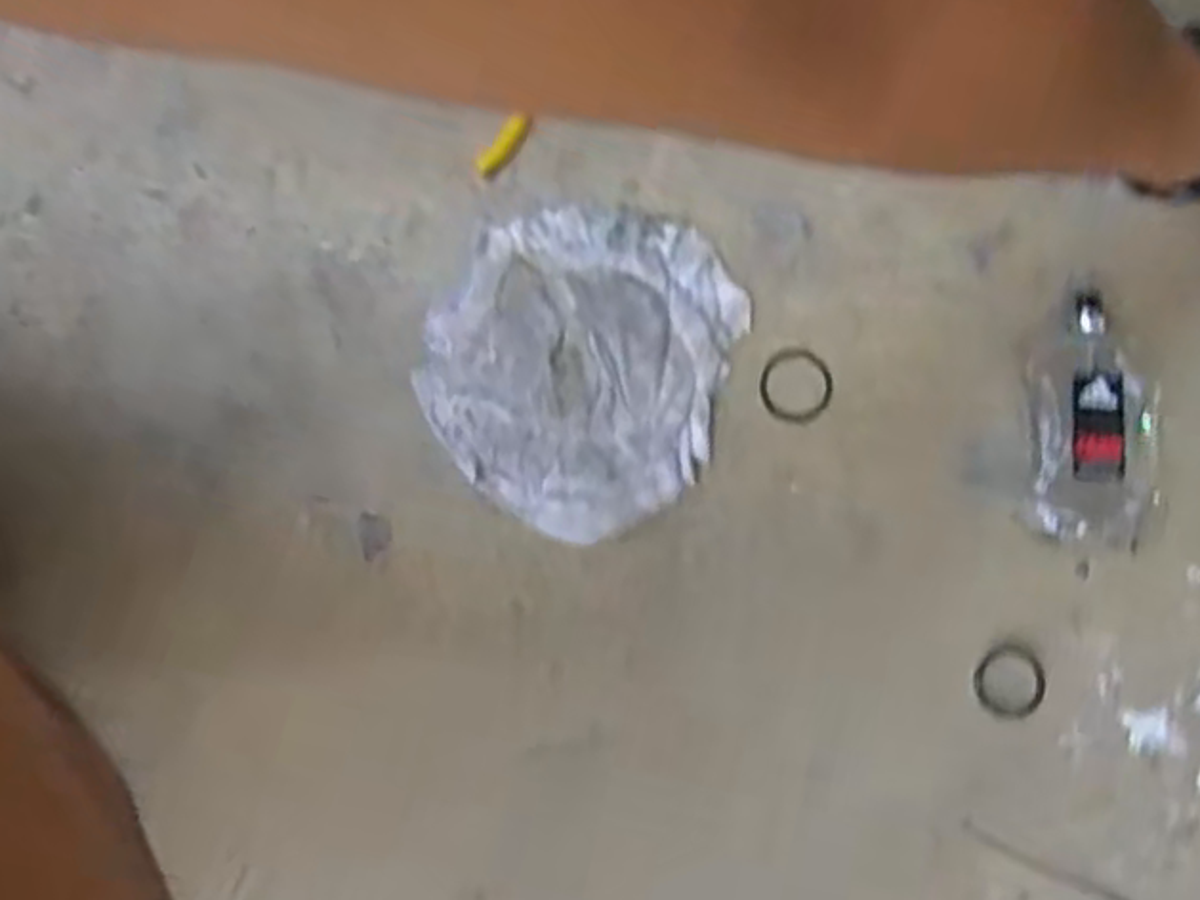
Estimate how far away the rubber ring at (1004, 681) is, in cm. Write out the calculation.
Opposite edges: (1009, 640), (1009, 721)
Real span ≈ 3.9 cm
Apparent span = 721 - 640 = 81 px
Focal length ≈ 1170 px
Depth = focal length · real span / apparent span = 1170 · 3.9 / 81 = 56.3 cm
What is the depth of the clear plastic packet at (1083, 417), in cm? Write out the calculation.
Opposite edges: (1094, 287), (1091, 543)
Real span ≈ 12.5 cm
Apparent span = √((1094 - 1091)² + (543 - 287)²) = 256 px
Depth = focal length · real span / apparent span = 1170 · 12.5 / 256 = 57.1 cm
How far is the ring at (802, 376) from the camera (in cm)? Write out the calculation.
Opposite edges: (796, 346), (796, 426)
Real span ≈ 4.0 cm
Apparent span = 426 - 346 = 80 px
Depth = focal length · real span / apparent span = 1170 · 4.0 / 80 = 58.5 cm
